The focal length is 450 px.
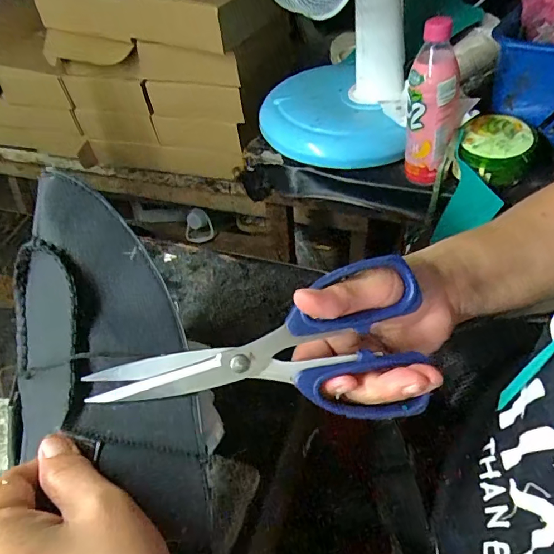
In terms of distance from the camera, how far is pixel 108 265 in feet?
0.905

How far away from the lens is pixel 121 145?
3.645 ft

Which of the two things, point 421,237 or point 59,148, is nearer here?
point 421,237

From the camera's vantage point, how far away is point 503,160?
57.2cm

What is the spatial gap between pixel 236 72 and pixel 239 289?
1.865ft

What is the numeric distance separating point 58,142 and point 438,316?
1202 mm

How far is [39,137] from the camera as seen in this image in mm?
1201

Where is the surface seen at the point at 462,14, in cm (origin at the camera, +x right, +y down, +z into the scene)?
(63.8, -90.2, 153.1)

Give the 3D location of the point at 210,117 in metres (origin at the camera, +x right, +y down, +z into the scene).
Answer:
(-0.137, -0.326, 0.915)

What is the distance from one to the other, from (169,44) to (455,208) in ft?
1.824

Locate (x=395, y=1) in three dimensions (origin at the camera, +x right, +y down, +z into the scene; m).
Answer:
(0.167, -0.388, 0.629)

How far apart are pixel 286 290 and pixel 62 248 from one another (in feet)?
0.657

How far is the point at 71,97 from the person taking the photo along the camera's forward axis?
1.035m

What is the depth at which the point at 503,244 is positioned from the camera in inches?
12.25

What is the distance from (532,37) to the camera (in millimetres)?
604

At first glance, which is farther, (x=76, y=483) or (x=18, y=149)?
(x=18, y=149)

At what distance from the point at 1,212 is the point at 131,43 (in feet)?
1.535

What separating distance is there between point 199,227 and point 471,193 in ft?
2.683

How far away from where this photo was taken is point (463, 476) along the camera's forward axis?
29.7 cm

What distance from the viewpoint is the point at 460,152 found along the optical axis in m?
0.583

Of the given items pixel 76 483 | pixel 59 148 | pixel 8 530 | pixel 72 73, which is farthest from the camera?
pixel 59 148

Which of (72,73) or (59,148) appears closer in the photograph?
(72,73)

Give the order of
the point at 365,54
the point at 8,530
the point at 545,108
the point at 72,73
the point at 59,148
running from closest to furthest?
the point at 8,530, the point at 545,108, the point at 365,54, the point at 72,73, the point at 59,148
